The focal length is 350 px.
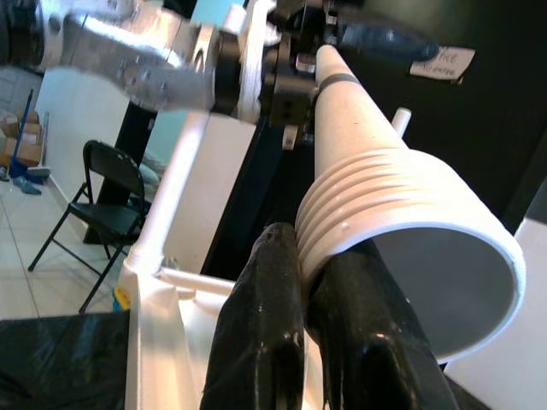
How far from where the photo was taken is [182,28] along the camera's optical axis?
22.5 cm

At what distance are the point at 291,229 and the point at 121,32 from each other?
0.20 meters

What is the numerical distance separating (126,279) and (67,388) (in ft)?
0.58

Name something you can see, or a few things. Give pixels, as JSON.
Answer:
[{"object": "black folding chair", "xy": [112, 196]}]

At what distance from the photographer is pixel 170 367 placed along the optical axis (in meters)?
0.36

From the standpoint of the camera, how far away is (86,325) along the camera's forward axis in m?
0.38

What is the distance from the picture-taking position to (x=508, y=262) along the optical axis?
6.8 cm

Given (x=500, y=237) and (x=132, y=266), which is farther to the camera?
(x=132, y=266)

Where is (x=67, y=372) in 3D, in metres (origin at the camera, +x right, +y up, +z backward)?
(-0.198, -0.167, -0.323)

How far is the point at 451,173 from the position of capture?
0.08m

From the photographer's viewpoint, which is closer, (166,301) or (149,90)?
(149,90)

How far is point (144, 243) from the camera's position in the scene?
473 millimetres

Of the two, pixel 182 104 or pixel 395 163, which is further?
pixel 182 104

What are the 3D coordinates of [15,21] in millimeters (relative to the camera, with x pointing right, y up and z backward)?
(-153, 104, -201)

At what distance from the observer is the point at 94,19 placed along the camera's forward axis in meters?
0.21

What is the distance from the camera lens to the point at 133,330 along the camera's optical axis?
393 mm

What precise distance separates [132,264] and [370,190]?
0.47 m

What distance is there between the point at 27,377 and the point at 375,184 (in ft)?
1.22
